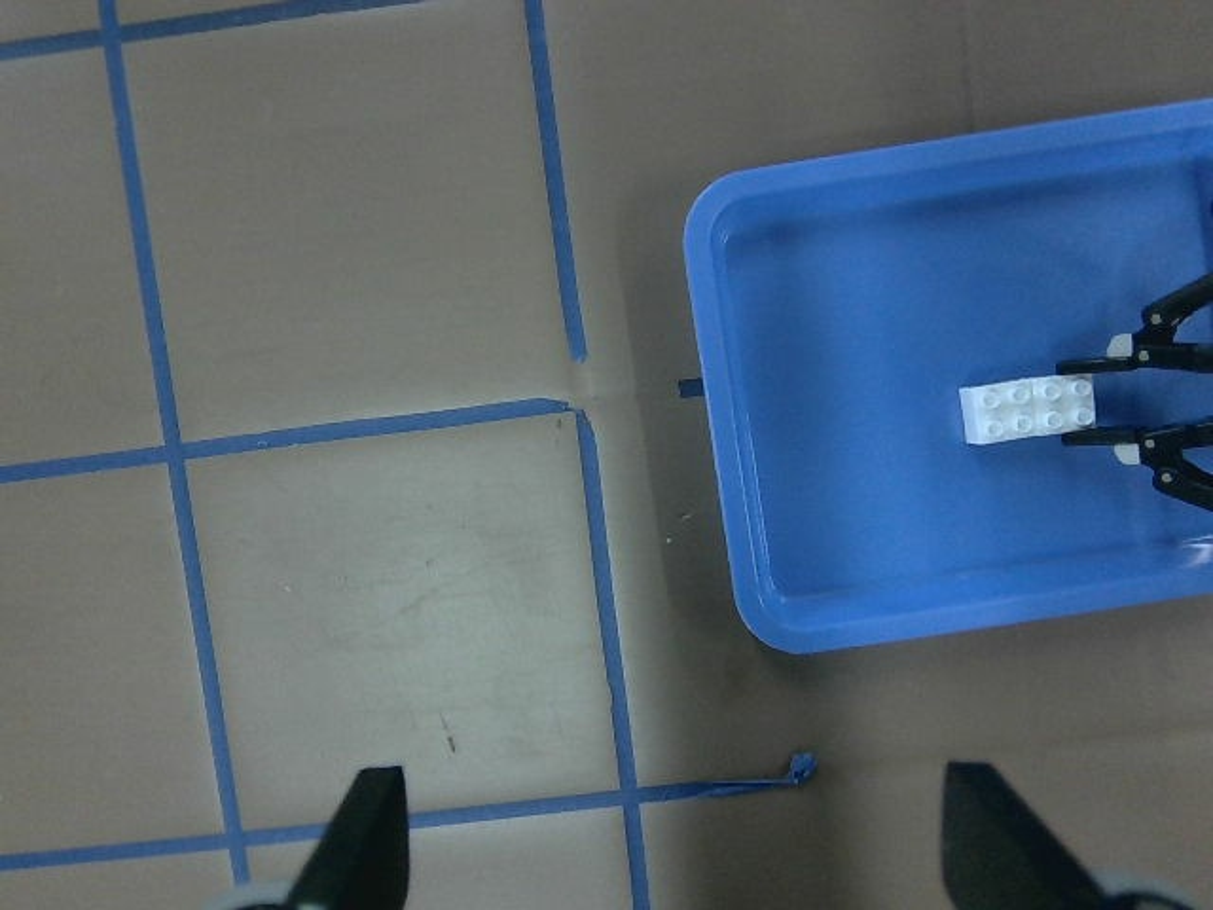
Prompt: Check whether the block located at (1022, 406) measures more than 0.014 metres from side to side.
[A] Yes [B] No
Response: A

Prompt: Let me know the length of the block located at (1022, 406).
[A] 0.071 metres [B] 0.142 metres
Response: A

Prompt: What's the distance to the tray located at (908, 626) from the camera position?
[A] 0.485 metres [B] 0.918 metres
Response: A

